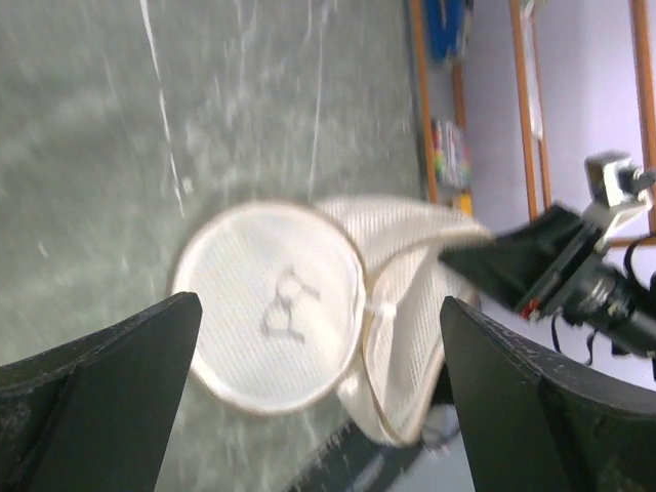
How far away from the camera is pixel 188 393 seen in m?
0.307

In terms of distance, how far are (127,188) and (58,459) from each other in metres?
0.235

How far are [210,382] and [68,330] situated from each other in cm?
9.4

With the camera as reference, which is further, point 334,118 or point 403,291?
point 334,118

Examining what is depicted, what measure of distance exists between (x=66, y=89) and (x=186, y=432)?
0.751 ft

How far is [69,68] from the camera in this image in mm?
258

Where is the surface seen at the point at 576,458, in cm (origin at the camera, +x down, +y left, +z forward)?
(3.1, -3.6, 6.3)

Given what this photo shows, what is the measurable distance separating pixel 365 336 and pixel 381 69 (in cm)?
38.6

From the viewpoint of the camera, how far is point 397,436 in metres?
0.356

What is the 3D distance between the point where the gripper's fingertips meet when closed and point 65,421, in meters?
0.085

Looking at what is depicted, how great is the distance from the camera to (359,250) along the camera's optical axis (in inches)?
15.26

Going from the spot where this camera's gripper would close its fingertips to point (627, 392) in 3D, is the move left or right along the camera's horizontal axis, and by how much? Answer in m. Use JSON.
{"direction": "right", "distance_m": 0.051}

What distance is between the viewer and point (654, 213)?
500 mm

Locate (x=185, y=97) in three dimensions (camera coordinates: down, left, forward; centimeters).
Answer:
(-10.8, 10.4, 32.4)

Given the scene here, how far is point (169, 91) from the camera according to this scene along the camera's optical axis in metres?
0.314

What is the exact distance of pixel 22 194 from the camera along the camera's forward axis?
23.3 centimetres

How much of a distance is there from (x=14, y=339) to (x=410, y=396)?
282mm

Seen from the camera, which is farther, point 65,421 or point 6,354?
point 6,354

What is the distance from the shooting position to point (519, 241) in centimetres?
38.5

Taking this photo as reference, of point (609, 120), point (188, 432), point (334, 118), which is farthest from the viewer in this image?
point (609, 120)

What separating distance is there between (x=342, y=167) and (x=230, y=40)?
0.181 metres

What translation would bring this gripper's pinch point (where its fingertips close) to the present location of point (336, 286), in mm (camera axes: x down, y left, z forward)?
(16, -11, 224)

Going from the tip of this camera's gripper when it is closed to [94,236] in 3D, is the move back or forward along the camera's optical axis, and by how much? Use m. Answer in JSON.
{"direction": "forward", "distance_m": 0.113}

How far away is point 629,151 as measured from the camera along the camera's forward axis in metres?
0.695

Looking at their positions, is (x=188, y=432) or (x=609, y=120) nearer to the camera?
(x=188, y=432)

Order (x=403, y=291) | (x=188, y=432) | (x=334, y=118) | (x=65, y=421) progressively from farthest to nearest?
1. (x=334, y=118)
2. (x=403, y=291)
3. (x=188, y=432)
4. (x=65, y=421)

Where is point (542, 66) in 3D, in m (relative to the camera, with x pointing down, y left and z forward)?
(-0.310, -0.370, 0.750)
